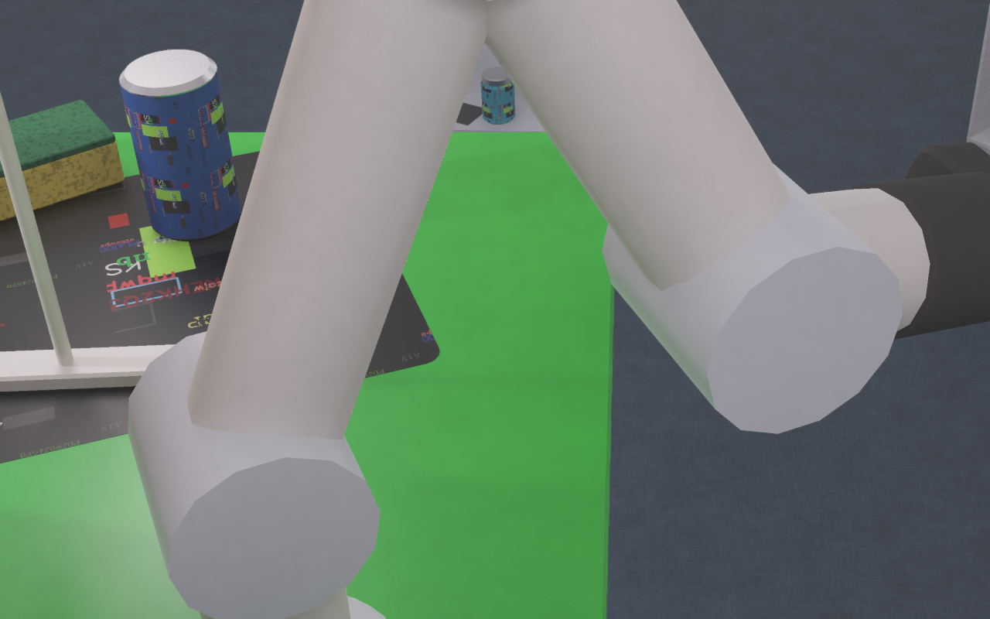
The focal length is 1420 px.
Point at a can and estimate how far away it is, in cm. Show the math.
Pixel: (182, 144)
Opposite edges: (163, 50), (201, 239)
Size in the image = √((201 - 163)² + (239 - 50)²) = 193 px
True size ≈ 13.3 cm
Distance from the camera = focal length · true size / size in the image = 1420 · 13.3 / 193 = 97.9 cm
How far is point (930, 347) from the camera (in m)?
2.276
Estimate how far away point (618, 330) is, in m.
2.350
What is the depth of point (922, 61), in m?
3.086
